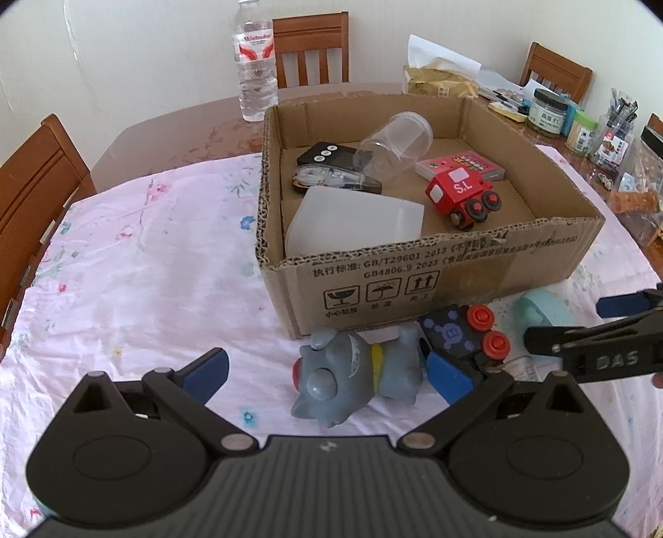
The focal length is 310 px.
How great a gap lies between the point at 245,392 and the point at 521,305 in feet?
0.65

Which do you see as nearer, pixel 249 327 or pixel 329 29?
pixel 249 327

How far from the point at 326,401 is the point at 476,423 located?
93 mm

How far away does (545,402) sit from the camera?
0.07 meters

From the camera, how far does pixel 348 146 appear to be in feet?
1.12

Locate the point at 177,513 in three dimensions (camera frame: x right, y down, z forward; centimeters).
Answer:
(-2.5, 3.9, 3.6)

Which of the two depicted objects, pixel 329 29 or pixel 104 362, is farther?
pixel 329 29

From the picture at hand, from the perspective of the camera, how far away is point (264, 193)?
18.1 cm

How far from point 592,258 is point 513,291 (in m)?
0.14

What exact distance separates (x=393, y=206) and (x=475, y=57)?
4.649 ft

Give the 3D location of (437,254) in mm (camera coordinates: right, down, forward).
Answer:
(58, -12, 156)

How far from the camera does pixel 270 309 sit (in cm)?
22.0

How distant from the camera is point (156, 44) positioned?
78.4 cm

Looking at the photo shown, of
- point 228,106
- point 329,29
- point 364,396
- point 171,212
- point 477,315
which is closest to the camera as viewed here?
point 364,396

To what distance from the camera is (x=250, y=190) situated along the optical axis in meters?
0.31

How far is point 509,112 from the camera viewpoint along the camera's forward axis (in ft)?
1.46

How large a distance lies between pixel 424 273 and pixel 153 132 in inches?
21.82

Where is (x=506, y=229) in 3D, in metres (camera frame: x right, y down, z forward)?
(0.101, -0.028, 0.152)

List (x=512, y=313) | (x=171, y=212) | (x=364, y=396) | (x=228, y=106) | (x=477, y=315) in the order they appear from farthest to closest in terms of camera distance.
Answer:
1. (x=228, y=106)
2. (x=171, y=212)
3. (x=512, y=313)
4. (x=477, y=315)
5. (x=364, y=396)

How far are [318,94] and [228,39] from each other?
0.75m

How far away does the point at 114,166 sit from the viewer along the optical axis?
398mm

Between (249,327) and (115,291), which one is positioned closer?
(249,327)

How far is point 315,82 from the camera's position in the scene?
3.389ft
